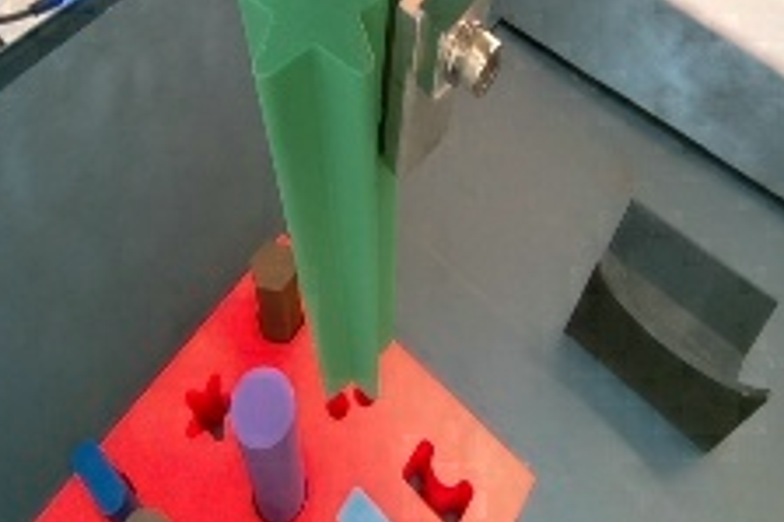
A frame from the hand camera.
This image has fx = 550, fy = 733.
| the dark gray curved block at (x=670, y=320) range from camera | 45cm |
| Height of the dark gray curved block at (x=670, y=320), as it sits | 6cm |
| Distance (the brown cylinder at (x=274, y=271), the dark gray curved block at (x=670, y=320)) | 33cm |
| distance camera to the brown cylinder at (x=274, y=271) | 37cm |
